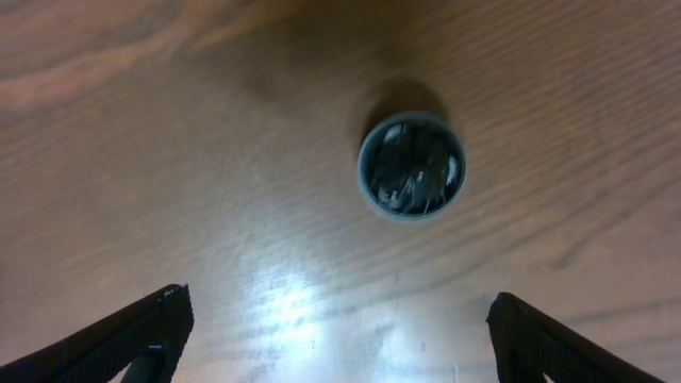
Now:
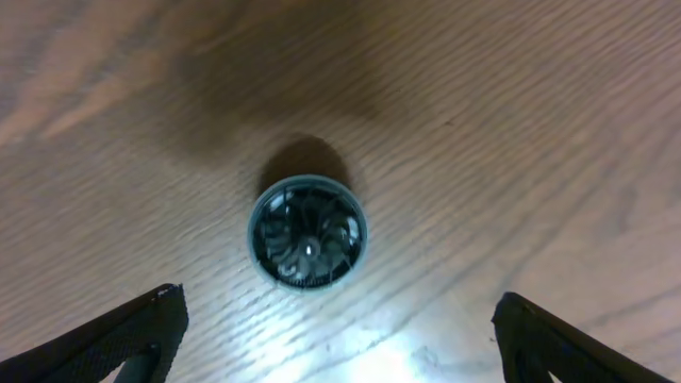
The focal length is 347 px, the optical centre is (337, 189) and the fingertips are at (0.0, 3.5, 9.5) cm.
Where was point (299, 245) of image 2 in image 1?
[410, 171]
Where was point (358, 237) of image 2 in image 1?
[455, 177]
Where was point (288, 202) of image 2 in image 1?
[401, 137]
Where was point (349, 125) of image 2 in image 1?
[452, 78]
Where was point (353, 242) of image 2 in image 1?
[450, 181]
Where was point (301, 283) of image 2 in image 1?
[398, 210]
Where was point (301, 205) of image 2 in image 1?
[414, 140]
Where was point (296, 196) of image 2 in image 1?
[409, 132]
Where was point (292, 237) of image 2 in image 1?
[401, 166]
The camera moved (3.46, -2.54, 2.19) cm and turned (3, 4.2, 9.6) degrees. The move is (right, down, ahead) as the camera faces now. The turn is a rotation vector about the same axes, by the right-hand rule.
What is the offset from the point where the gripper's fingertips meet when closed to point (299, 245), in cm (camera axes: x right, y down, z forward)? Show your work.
Same point in image 1: (410, 171)
Lens distortion: small
Without the rotation = (410, 171) rotated by (-3, -4.2, -9.6) degrees = (381, 180)
Parallax in x = 381 - 299 = 82 px
Pixels from centre = 381 - 337 = 44 px
Depth = (focal length * move right - pixels from centre * move ahead) / parallax = (347 * 3.46 - 44 * 2.19) / 82 = (1200.62 - 96.36) / 82 = 1104.26 / 82 = 13.5 cm
Right of the camera = (x - centre x) * depth / focal length = (299 - 337) * 13.5 / 347 = -1.5 cm
Down from the camera = (y - centre y) * depth / focal length = (245 - 189) * 13.5 / 347 = 2.2 cm
Offset = (right, down, depth) - fingertips = (-1.5, 2.2, 13.5) - (0.0, 3.5, 9.5) = (-1.5, -1.3, 4.0) cm
Would the fingertips close on that exact spot? no
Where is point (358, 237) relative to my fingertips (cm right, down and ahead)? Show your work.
Same point in image 1: (455, 177)
Lens distortion: small
Without the rotation = (455, 177) rotated by (-3, -4.2, -9.6) degrees = (425, 178)
Parallax in x = 425 - 358 = 67 px
Pixels from centre = 425 - 337 = 88 px
Depth = (focal length * move right - pixels from centre * move ahead) / parallax = (347 * 3.46 - 88 * 2.19) / 67 = (1200.62 - 192.72) / 67 = 1007.9 / 67 = 15.0 cm
Right of the camera = (x - centre x) * depth / focal length = (358 - 337) * 15.0 / 347 = 0.9 cm
Down from the camera = (y - centre y) * depth / focal length = (237 - 189) * 15.0 / 347 = 2.1 cm
Offset = (right, down, depth) - fingertips = (0.9, 2.1, 15.0) - (0.0, 3.5, 9.5) = (0.9, -1.4, 5.5) cm
Would the fingertips close on that exact spot? no
